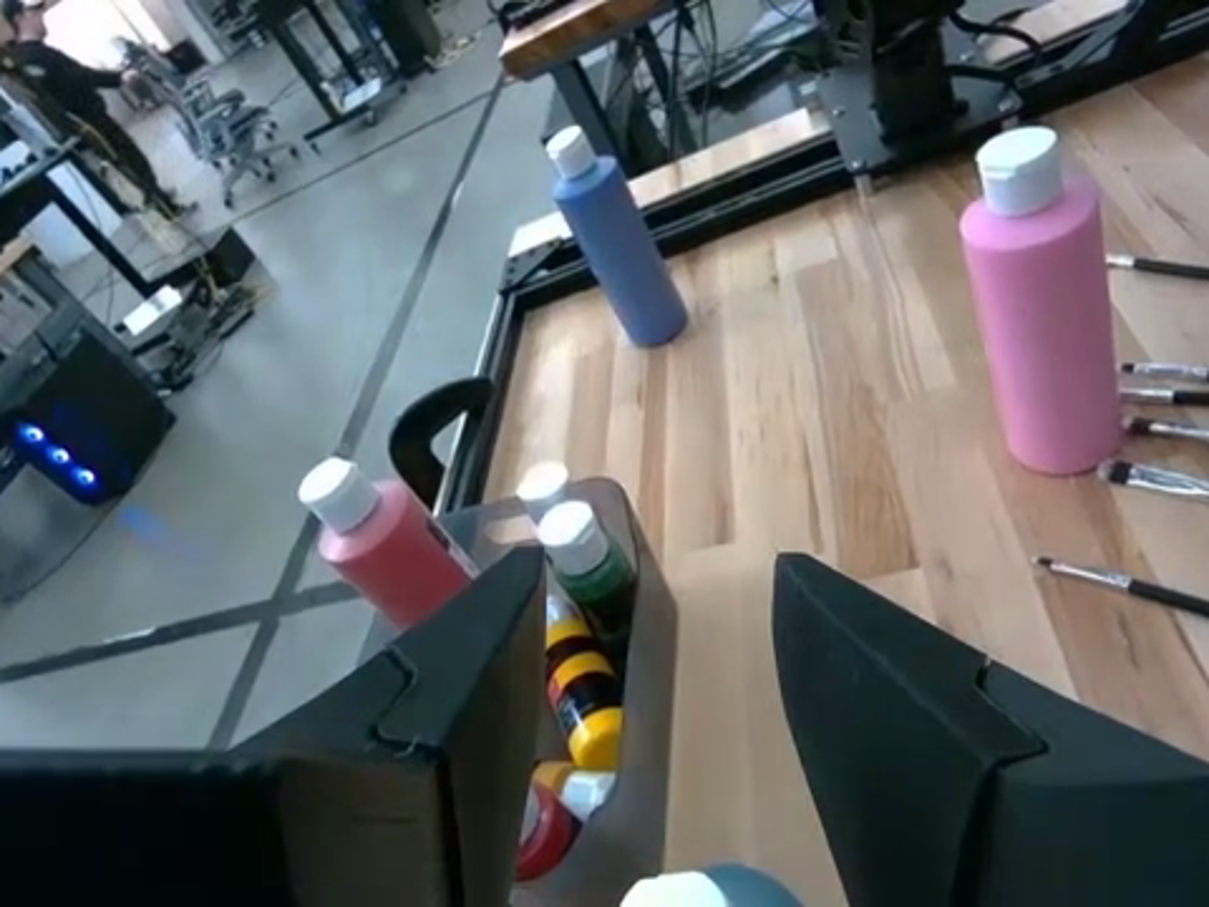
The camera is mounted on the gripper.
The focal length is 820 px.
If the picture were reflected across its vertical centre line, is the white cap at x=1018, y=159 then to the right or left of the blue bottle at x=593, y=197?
left

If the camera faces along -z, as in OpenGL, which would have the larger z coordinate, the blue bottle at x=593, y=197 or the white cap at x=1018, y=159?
the white cap

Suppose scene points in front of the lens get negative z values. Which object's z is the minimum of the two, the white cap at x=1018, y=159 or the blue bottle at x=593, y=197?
the blue bottle

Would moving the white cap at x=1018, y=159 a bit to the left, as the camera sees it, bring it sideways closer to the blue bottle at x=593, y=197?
yes

